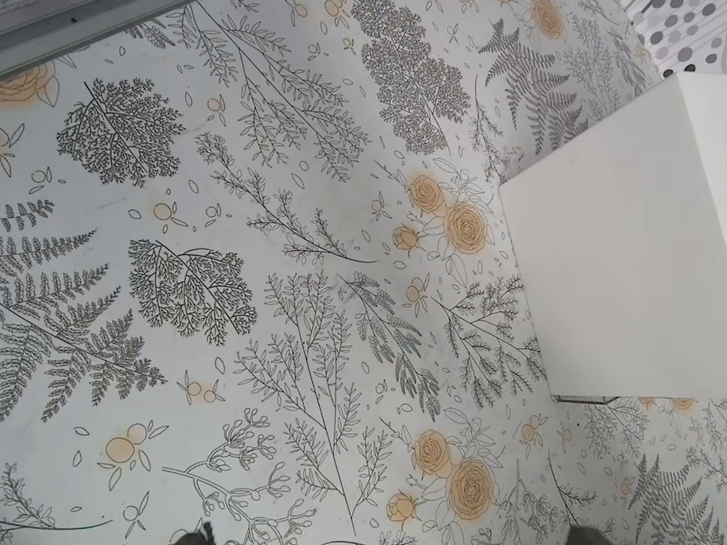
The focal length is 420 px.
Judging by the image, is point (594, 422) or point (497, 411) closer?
point (497, 411)

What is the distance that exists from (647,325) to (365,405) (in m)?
0.183

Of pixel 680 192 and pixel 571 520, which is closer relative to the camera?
pixel 680 192

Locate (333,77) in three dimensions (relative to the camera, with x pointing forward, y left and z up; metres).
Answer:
(0.310, 0.020, 0.128)

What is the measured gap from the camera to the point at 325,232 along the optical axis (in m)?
0.283

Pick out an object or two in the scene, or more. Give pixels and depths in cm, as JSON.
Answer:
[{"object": "white drawer box", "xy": [683, 240], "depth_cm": 22.5}]

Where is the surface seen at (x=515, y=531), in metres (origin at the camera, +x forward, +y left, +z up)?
(0.287, -0.112, -0.179)

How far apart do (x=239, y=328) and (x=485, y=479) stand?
0.198 m

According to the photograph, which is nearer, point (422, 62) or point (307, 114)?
point (307, 114)

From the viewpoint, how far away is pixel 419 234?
0.310 metres

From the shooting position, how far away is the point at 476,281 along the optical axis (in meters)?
0.321

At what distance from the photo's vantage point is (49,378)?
21.1cm

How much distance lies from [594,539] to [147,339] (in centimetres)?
22.4

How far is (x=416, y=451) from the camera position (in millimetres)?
273

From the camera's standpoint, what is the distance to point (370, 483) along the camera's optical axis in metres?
0.257

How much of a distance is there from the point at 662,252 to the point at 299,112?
0.790 ft

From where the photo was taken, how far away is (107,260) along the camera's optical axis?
0.762 feet

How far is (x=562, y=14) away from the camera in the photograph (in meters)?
0.426
